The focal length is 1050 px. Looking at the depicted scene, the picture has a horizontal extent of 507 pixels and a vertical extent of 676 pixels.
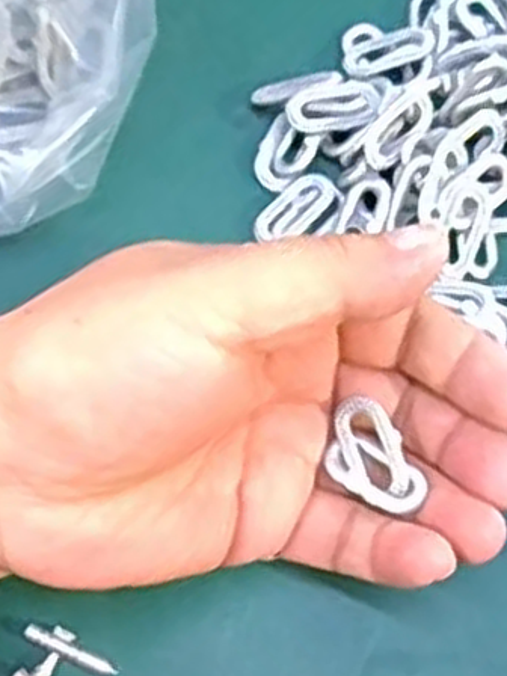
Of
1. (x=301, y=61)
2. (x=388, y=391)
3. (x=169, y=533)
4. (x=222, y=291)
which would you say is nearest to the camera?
(x=222, y=291)

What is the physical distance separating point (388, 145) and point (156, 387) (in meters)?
0.130

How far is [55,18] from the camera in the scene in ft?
1.019

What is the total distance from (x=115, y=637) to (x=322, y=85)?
164 mm

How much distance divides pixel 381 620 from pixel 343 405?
0.061 meters

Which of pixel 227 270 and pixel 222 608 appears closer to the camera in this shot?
pixel 227 270

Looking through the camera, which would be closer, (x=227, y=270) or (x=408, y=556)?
(x=227, y=270)

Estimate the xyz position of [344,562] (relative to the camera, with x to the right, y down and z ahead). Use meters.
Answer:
(0.021, 0.053, 0.243)

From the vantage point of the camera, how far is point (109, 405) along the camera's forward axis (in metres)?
0.199

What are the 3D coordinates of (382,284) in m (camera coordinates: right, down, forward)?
(0.026, -0.011, 0.214)

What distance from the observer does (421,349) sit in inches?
9.55

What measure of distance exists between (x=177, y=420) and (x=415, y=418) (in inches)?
2.81

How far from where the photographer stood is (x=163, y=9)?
33.0 cm

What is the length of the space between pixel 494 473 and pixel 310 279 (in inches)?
2.54

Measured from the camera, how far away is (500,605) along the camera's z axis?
0.867 ft

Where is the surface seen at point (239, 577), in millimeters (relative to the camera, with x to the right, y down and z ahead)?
(-4, 62, 270)

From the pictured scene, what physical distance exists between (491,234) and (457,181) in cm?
1.8

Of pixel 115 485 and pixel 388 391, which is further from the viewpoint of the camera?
pixel 388 391

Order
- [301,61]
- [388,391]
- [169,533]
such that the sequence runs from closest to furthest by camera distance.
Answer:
[169,533]
[388,391]
[301,61]

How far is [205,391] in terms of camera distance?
203mm

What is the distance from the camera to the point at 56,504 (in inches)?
8.28

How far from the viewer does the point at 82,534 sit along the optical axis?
0.703 ft

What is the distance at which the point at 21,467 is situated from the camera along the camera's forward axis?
8.14 inches
